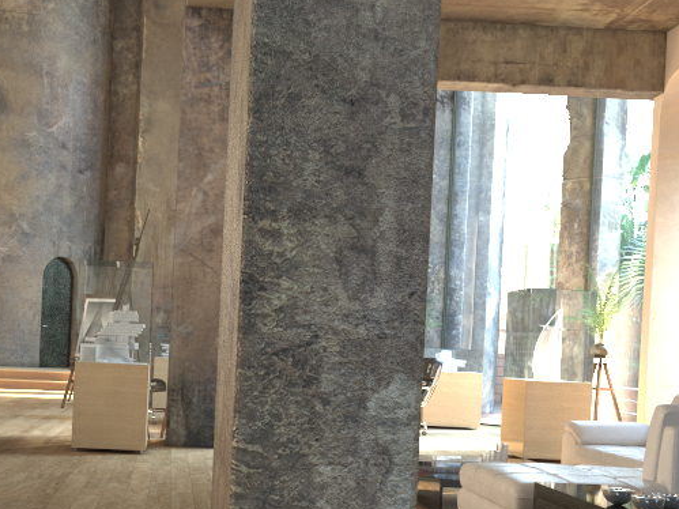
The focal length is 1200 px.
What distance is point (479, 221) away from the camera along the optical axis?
94.1 ft

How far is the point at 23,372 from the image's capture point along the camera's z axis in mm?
21082

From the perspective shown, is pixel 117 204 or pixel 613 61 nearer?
pixel 613 61

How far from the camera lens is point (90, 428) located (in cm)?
934

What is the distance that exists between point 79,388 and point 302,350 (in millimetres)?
6858

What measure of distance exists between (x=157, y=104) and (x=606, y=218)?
12.6 meters

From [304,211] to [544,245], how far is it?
101 feet

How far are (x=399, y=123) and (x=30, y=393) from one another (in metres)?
17.1

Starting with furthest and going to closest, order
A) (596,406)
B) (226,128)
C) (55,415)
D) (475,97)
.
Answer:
1. (475,97)
2. (55,415)
3. (596,406)
4. (226,128)

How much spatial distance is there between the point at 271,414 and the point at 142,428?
6.80 metres

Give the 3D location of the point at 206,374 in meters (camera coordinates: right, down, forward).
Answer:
(-1.17, 1.05, 10.41)

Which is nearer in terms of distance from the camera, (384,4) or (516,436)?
(384,4)

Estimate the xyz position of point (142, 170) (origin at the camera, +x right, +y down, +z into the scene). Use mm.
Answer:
(-2870, -1218, 17395)

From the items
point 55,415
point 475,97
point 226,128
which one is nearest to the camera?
point 226,128

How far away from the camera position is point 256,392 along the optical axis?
2812 millimetres

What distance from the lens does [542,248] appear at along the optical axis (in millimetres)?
32664

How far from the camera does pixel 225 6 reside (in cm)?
1060

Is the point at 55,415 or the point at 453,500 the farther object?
the point at 55,415

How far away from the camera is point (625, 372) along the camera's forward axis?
30149 mm

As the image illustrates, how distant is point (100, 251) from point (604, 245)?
10775 mm

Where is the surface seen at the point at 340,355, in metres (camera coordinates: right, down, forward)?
(0.00, 0.24, 2.85)

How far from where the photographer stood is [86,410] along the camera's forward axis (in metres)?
9.35

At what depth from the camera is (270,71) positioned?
2.88 meters
